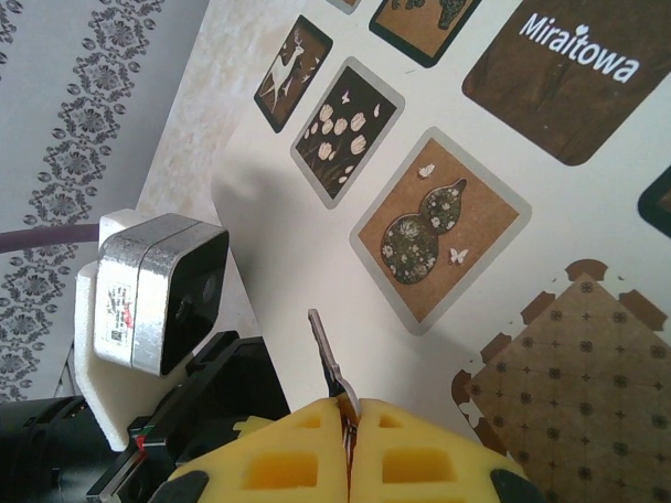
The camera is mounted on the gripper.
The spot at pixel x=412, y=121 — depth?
around 117 mm
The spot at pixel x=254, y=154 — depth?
around 182 mm
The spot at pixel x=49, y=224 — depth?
around 586 mm
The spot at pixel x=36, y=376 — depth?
around 631 mm
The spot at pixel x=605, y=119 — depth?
around 80 mm
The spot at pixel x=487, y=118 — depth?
around 100 mm
